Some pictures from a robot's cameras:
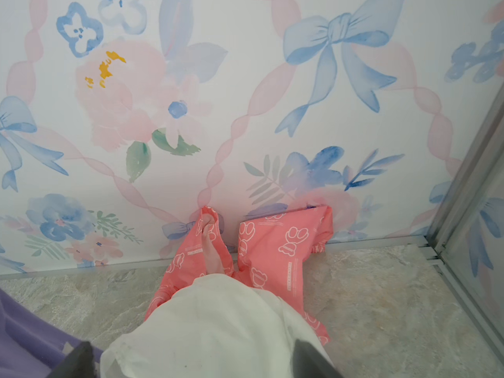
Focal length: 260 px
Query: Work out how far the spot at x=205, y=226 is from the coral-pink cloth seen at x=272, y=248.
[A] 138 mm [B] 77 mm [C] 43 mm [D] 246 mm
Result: A
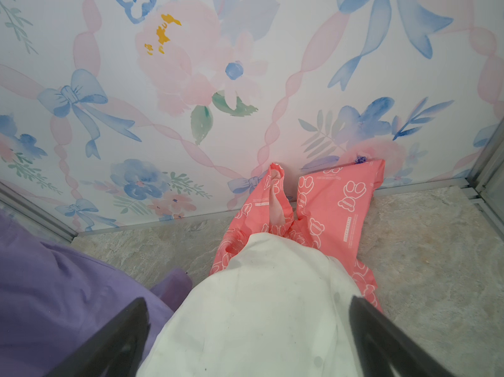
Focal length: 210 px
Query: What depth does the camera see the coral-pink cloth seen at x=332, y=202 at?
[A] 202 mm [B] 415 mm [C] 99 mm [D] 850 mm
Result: B
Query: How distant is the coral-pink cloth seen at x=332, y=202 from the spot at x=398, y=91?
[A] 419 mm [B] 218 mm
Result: B
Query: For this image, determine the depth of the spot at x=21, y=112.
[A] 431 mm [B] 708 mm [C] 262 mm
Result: A
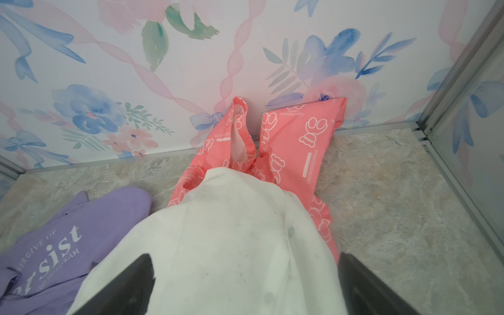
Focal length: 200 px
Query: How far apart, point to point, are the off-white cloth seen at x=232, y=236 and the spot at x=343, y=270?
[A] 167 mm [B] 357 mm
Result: A
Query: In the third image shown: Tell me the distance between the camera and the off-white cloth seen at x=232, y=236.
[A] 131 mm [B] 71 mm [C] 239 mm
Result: C
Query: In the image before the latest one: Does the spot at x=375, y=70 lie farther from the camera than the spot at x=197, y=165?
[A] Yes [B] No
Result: B
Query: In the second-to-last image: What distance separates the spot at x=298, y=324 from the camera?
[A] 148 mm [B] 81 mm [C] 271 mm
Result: C
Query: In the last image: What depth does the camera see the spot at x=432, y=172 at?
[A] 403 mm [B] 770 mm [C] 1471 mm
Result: A
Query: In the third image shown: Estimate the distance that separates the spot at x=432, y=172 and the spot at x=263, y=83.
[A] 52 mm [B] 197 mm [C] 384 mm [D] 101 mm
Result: C
